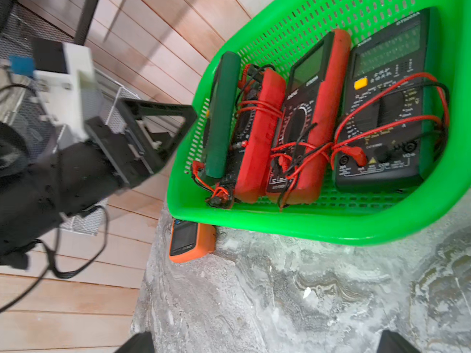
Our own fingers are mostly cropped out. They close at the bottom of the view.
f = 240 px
Relative to where the gripper currently aims, the red-cased meter at column 257, row 138 lies 1.6 cm to the left and 2.4 cm up.
To be level with the red-cased meter at column 257, row 138, the gripper must still advance 25.8 cm.
